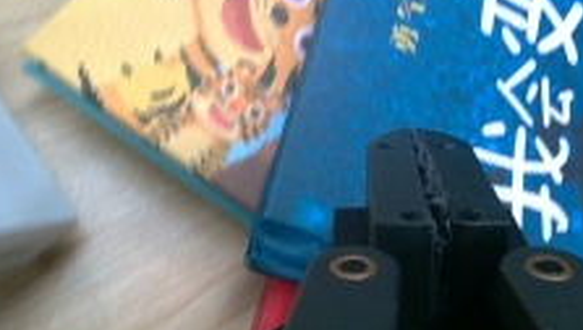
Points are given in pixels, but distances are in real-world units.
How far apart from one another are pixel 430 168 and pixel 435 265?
0.020 meters

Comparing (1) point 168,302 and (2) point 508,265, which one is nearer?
(2) point 508,265

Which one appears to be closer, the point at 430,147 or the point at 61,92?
the point at 430,147

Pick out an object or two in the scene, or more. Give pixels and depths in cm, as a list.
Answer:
- tiger book (199,27): 14.0 cm

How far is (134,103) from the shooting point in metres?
0.131

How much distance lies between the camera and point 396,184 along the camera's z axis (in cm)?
8.7

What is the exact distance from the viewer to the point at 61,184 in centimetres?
14.3

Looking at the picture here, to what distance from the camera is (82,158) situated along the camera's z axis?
146 mm

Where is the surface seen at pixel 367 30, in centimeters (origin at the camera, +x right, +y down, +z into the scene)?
(1.9, -3.4, 14.1)

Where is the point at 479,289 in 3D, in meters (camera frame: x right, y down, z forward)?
(0.027, 0.018, 0.078)

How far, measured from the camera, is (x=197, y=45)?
138mm

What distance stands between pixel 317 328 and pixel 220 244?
0.292ft

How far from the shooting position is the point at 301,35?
145 millimetres

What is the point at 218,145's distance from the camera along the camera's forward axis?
13.3 cm

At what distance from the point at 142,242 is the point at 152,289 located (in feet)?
0.039

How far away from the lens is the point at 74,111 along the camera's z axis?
5.85 inches

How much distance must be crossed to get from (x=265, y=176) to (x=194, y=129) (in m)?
0.019

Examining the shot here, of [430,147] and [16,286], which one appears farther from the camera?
[16,286]
